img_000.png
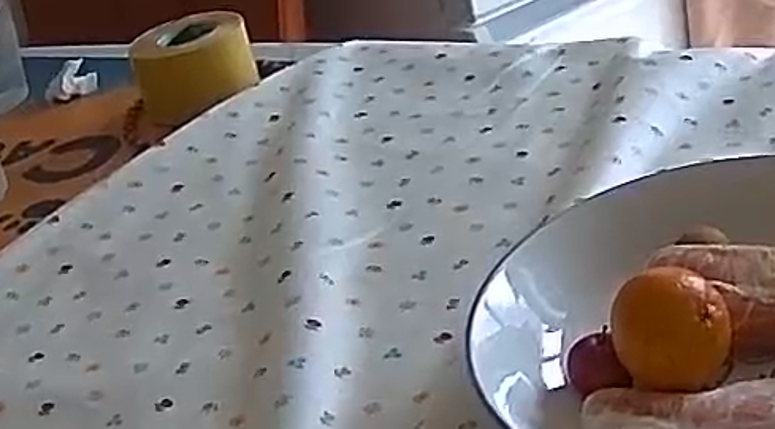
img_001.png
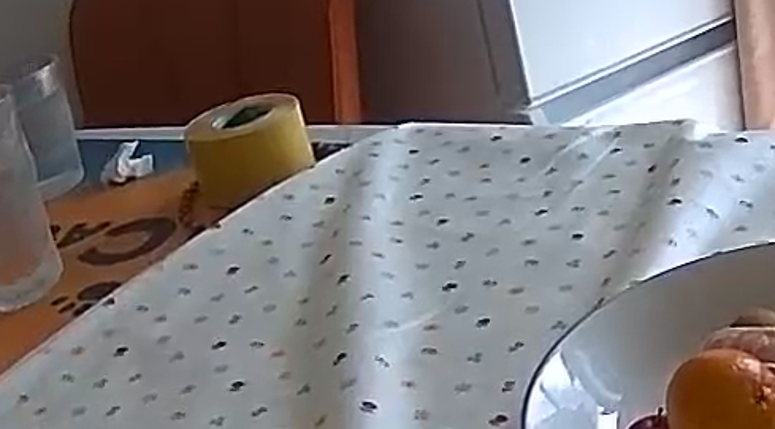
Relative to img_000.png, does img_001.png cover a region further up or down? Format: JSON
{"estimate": "up"}
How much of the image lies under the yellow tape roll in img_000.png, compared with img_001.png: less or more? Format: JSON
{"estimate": "more"}
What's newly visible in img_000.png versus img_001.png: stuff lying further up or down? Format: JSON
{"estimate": "down"}
